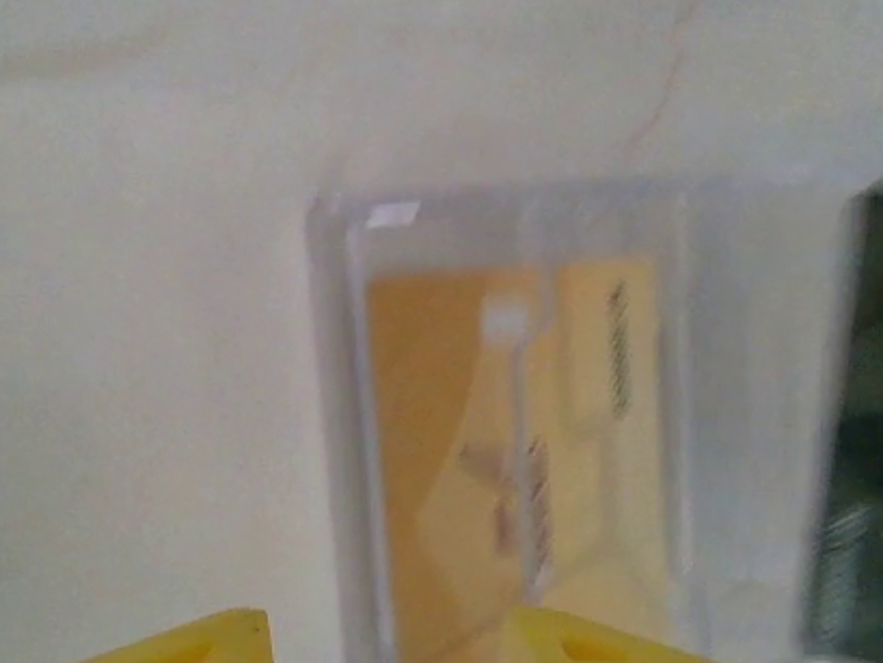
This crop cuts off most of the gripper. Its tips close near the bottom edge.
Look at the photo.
### Should you shift left or right to be lined up with the tan credit card at pixel (x=512, y=443)?
right

### How far past the fingertips, in the pointing direction, is the tan credit card at pixel (x=512, y=443)? Answer in centimetres. Digits only.
7.0

